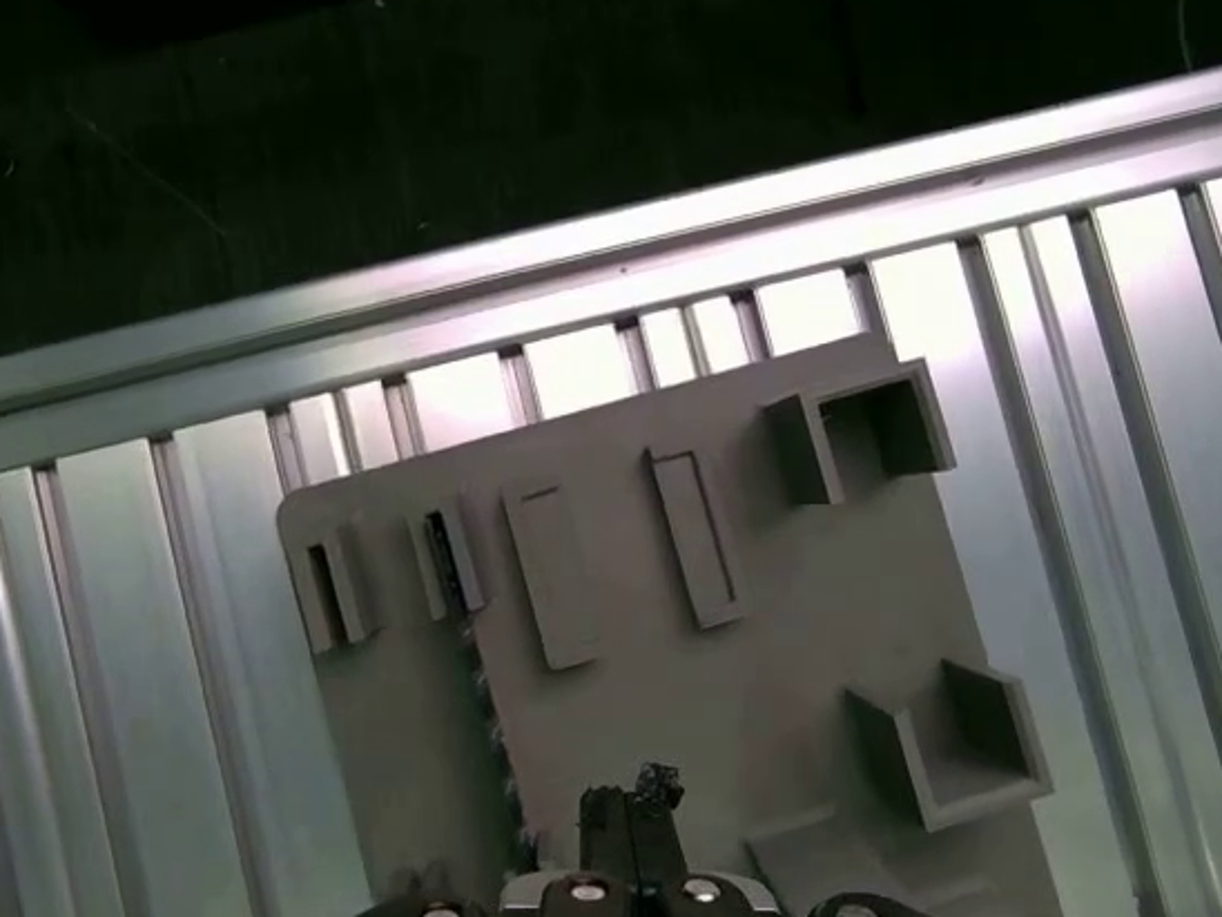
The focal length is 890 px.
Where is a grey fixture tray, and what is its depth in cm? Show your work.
Position in the image: (672, 576)
Endpoints: (354, 807), (978, 638)
Size in pixels = sqrt((978 - 354)**2 + (807 - 638)**2) = 646 px
Real size ~ 20.6 cm
Distance from the camera = focal length * real size / size in pixels = 890 * 20.6 / 646 = 28.4 cm
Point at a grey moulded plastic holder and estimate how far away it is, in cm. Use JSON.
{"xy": [953, 755], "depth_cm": 26.9}
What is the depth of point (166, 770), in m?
0.280
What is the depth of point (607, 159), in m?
1.108
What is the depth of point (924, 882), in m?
0.276
